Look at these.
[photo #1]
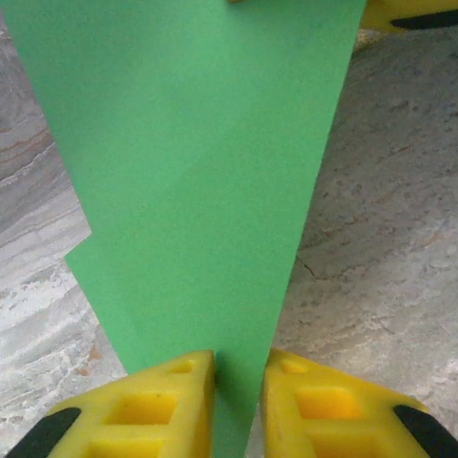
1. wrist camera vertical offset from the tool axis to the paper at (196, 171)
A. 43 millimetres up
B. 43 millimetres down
A
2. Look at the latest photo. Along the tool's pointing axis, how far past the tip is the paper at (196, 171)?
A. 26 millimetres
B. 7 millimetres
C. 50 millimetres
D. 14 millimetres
A
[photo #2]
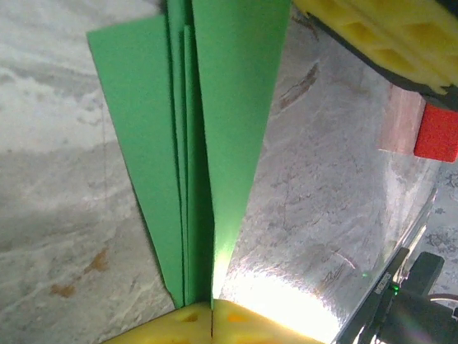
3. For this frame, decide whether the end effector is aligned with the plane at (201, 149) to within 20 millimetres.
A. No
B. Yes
A
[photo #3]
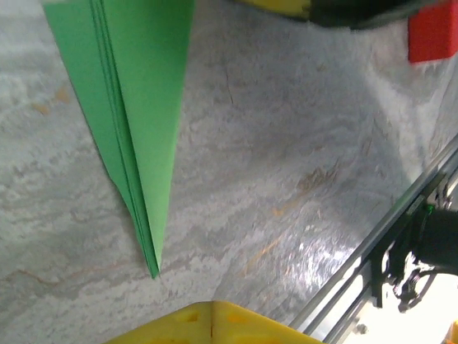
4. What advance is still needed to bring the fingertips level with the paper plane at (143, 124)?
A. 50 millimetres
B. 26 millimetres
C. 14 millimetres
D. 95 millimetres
A
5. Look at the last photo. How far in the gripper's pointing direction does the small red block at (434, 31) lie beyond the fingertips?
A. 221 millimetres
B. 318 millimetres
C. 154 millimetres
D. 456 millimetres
A
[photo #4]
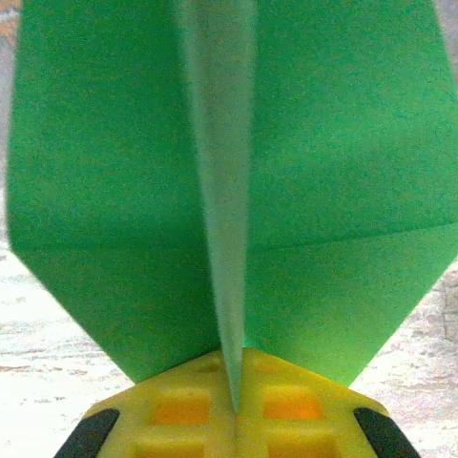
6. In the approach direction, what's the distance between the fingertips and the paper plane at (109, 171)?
13 millimetres.
